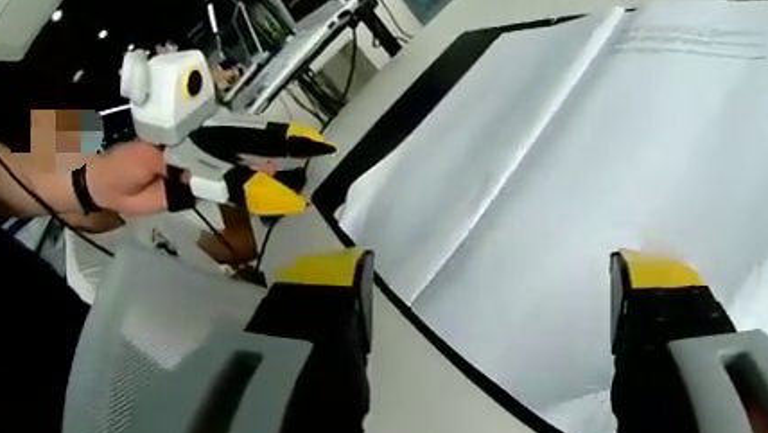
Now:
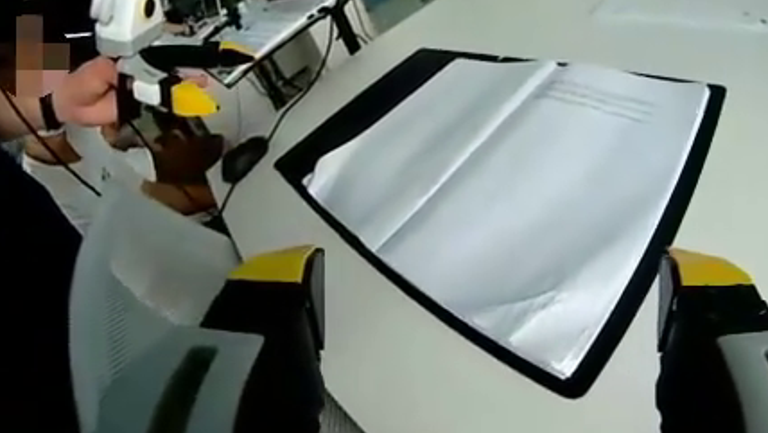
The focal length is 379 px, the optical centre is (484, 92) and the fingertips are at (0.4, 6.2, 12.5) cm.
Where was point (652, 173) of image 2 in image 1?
out of view
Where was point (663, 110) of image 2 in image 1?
out of view
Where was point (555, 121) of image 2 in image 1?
[640, 78]
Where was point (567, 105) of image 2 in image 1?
[651, 55]
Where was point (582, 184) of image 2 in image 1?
[702, 150]
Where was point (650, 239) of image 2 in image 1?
out of view
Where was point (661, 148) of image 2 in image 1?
out of view
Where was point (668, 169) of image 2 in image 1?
out of view
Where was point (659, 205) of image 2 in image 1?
out of view
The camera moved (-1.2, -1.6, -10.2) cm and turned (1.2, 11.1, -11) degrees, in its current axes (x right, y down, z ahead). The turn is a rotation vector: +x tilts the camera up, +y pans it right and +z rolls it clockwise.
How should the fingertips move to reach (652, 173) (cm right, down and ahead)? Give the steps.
Same point in image 1: out of view, so can't triangulate
Depth by eye ~ 27.4 cm
Right of the camera ~ 13.3 cm
Down from the camera ~ 6.4 cm
From the fingertips = (right, down, depth) - fingertips = (13.3, 6.4, 27.4) - (0.4, 6.2, 12.5) = (12.9, 0.2, 14.9) cm
Would the fingertips close on that exact spot? no
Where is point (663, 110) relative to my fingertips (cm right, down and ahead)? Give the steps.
Same point in image 1: out of view, so can't triangulate
Depth by eye ~ 32.9 cm
Right of the camera ~ 16.8 cm
Down from the camera ~ 1.7 cm
From the fingertips = (right, down, depth) - fingertips = (16.8, 1.7, 32.9) - (0.4, 6.2, 12.5) = (16.4, -4.5, 20.4) cm
Would the fingertips close on that exact spot? no
